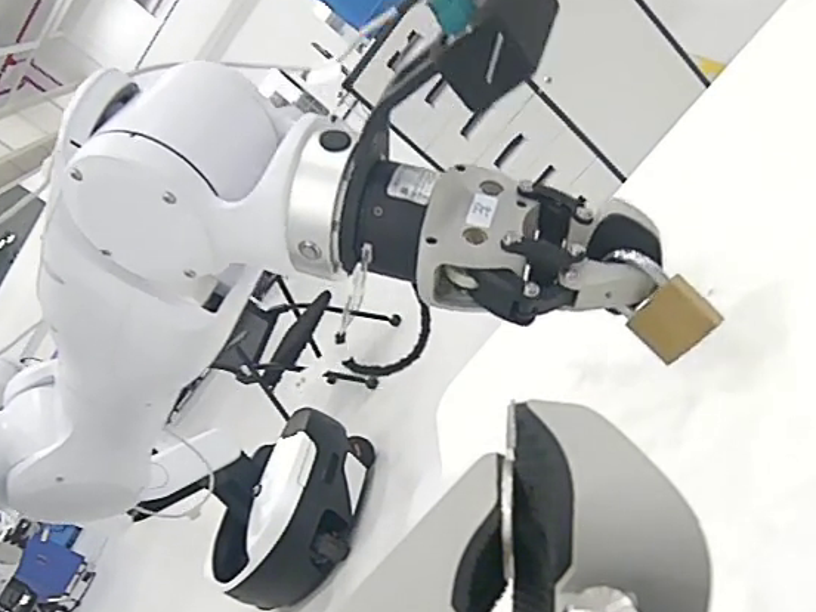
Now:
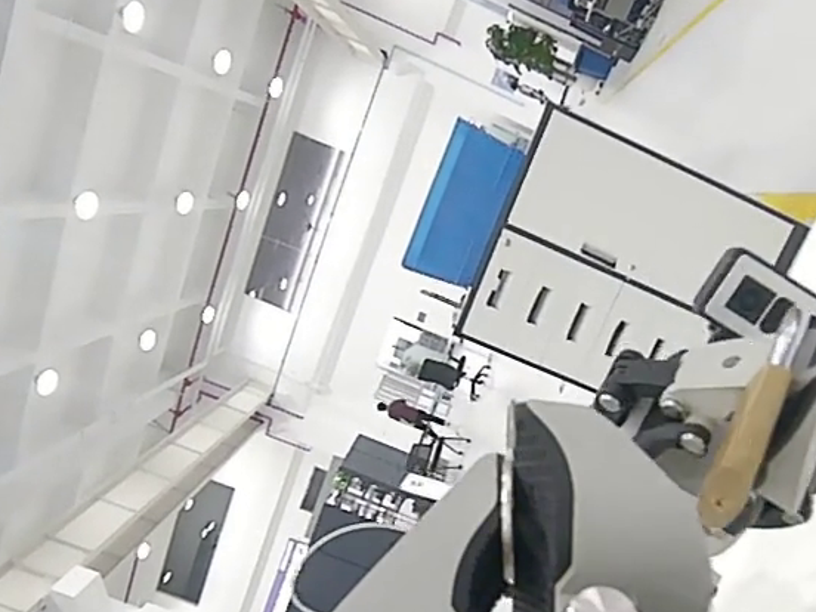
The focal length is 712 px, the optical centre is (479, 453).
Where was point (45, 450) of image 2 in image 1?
out of view
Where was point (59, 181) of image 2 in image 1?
out of view
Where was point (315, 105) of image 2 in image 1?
out of view
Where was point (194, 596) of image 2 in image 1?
out of view
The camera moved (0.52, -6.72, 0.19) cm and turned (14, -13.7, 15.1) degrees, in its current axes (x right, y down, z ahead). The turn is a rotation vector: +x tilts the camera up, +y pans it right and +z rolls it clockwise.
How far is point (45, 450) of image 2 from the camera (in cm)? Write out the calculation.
Same point in image 1: out of view, so can't triangulate
Depth by eye ≈ 501.9 cm
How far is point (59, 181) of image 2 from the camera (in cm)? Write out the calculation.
Same point in image 1: out of view, so can't triangulate
Depth by eye ≈ 437.5 cm
